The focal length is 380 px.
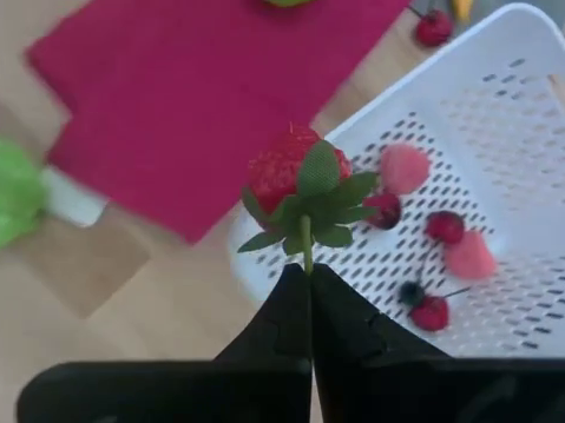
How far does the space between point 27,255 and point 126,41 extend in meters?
0.123

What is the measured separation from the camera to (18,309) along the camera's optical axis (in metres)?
0.182

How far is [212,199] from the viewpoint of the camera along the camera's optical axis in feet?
0.681

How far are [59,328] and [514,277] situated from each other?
0.264 m

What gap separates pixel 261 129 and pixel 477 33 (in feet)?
0.381

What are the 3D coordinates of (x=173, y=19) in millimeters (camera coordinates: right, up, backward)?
(-61, 109, -214)

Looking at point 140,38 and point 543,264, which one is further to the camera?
point 543,264

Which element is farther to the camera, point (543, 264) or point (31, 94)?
point (543, 264)

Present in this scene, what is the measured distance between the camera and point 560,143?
212 millimetres

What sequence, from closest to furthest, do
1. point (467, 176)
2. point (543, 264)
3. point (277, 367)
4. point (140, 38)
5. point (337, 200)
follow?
point (277, 367) < point (337, 200) < point (140, 38) < point (543, 264) < point (467, 176)

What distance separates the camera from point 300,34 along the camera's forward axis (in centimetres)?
23.7

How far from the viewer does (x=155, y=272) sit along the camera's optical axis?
204mm

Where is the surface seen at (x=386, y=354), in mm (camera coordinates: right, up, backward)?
(16, -22, -59)

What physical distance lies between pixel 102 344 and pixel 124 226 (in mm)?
62

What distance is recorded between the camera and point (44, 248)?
0.188 m

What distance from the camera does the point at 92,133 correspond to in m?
0.195

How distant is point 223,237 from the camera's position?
217 millimetres

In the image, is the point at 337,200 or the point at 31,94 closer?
the point at 337,200

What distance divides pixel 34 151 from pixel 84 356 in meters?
0.108

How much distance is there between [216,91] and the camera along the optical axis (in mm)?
217

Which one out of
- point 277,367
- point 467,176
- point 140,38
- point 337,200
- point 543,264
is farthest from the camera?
point 467,176

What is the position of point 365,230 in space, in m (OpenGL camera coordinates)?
(0.051, -0.012, -0.242)

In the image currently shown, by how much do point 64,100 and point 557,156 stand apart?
269 mm
